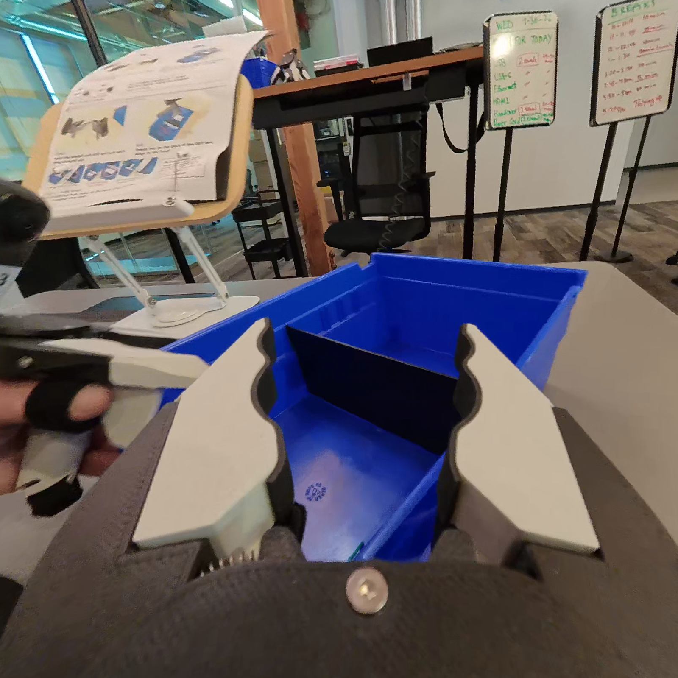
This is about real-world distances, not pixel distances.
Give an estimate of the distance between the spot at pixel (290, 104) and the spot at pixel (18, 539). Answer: 178.2 centimeters.
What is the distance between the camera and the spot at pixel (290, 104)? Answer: 159.3 centimeters.
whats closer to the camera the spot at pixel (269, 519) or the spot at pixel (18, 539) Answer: The spot at pixel (269, 519).
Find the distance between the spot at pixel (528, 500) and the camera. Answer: 6.2 centimeters.
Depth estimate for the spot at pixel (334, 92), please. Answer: 152.0 centimeters.
